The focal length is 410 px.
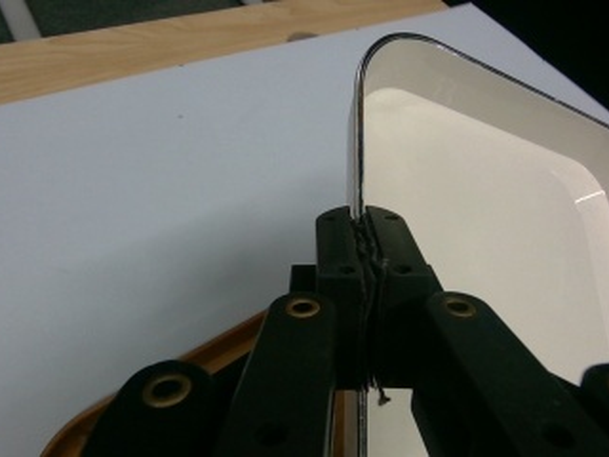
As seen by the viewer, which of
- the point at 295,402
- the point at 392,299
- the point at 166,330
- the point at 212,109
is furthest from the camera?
the point at 212,109

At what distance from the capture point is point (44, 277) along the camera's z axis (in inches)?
9.37

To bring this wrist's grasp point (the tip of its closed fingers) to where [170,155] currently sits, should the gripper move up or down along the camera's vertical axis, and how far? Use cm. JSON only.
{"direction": "up", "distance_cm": 6.1}

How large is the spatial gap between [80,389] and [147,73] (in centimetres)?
26.3

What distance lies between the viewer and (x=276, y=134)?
33.5 cm

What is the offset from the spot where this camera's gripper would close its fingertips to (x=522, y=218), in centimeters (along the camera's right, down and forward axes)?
(7.3, -1.2, 4.7)

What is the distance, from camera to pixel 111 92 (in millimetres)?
325

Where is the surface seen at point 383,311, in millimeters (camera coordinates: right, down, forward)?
(14, 15, 73)

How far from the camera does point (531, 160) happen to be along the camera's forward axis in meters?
0.17

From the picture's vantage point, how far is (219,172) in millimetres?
303

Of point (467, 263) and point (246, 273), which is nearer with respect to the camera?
point (467, 263)

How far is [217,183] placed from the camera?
297 mm

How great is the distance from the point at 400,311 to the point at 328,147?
10.92 inches

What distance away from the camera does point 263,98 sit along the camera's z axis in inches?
13.99

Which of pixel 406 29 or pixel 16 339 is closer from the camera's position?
pixel 16 339

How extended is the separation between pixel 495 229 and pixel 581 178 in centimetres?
6.0

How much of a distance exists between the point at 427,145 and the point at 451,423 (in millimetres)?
118

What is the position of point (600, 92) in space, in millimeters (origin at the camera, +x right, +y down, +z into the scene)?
(436, -201, 590)

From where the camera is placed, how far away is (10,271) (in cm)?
23.6

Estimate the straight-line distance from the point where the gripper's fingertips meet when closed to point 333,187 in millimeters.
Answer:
206

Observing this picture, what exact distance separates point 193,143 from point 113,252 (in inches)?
4.05

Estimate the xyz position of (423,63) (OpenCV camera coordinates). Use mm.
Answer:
(46, -64, 159)

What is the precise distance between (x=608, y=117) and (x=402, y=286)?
51.5 centimetres

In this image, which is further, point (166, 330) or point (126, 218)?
point (126, 218)

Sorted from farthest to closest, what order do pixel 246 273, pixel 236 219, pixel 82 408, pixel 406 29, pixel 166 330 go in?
1. pixel 406 29
2. pixel 236 219
3. pixel 246 273
4. pixel 166 330
5. pixel 82 408

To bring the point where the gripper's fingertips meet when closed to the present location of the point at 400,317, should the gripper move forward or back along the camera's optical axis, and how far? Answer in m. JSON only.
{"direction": "back", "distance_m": 0.040}

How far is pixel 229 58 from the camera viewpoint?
0.38 metres
